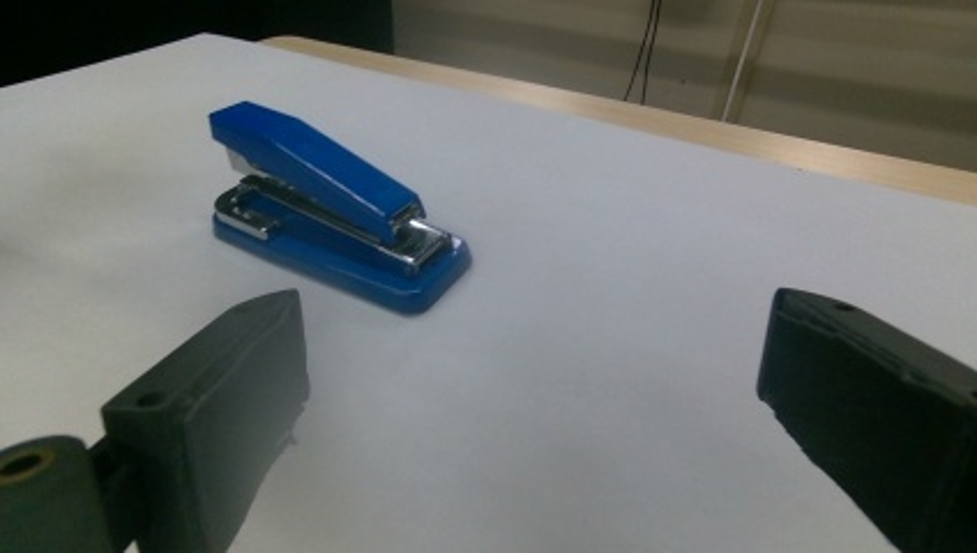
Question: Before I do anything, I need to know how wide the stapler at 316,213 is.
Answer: 5.7 cm

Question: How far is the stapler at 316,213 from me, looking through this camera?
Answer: 22.9 cm

